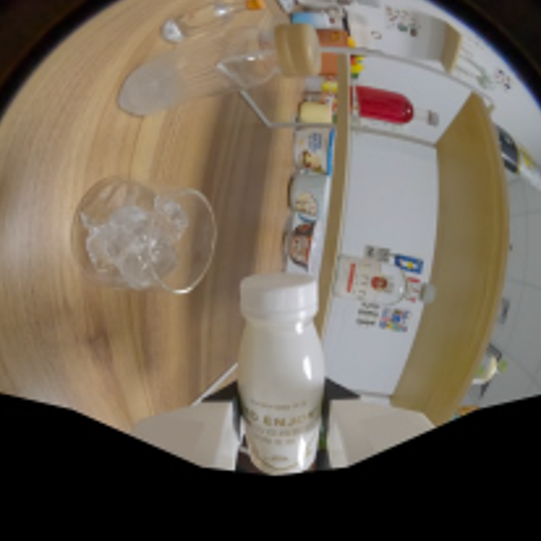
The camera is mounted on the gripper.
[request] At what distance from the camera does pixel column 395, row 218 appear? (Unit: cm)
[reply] The distance between the lens and pixel column 395, row 218 is 174.4 cm.
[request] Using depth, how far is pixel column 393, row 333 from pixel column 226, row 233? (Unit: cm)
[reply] The vector from pixel column 393, row 333 to pixel column 226, row 233 has a length of 203.7 cm.
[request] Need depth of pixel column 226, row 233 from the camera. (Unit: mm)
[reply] From the lens, pixel column 226, row 233 is about 321 mm away.
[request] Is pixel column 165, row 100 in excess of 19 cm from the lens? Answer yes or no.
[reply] No.
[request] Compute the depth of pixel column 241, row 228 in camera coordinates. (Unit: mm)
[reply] From the lens, pixel column 241, row 228 is about 366 mm away.
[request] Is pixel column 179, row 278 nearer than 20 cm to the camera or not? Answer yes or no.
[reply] Yes.
